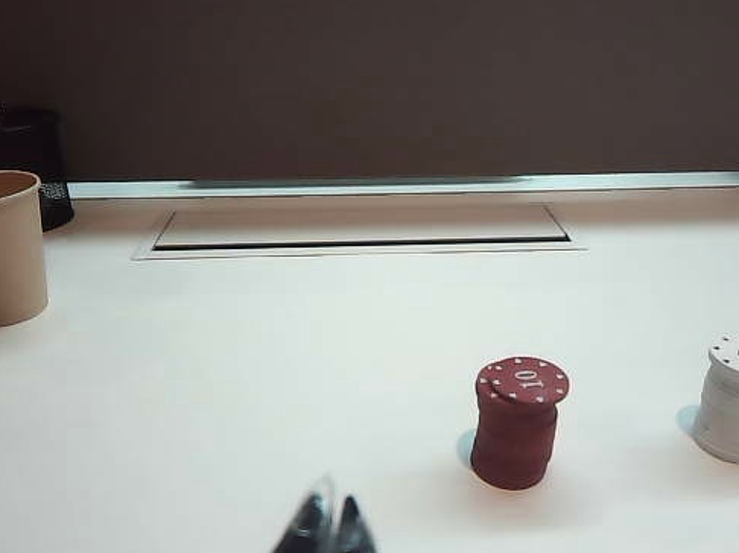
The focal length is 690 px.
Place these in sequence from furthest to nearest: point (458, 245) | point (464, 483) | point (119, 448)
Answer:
point (458, 245)
point (119, 448)
point (464, 483)

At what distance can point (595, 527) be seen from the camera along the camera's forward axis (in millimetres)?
323

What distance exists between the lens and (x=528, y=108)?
687 mm

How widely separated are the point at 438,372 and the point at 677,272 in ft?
0.83

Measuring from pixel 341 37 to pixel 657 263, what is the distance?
0.35 meters

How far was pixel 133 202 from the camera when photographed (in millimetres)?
724

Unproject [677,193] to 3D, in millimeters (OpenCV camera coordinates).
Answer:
(331, -89, 729)

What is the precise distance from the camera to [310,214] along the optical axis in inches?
27.03

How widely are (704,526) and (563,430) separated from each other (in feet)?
0.28

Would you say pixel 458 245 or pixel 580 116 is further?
pixel 580 116

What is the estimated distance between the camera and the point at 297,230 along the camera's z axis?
65.4 centimetres

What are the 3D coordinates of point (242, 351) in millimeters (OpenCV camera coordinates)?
(-84, 50, 464)

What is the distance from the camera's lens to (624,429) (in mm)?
387

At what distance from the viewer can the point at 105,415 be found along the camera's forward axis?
0.41 metres

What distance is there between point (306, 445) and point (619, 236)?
0.39 m

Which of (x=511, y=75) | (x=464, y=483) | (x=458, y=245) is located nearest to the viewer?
(x=464, y=483)

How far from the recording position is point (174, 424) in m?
0.40

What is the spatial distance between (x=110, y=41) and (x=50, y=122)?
93 mm

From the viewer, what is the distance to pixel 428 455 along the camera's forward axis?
371 mm

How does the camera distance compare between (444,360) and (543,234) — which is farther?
(543,234)

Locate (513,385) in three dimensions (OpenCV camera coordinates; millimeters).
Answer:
(69, 53, 333)

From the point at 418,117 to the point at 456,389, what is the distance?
351mm

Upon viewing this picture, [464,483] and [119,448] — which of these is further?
[119,448]
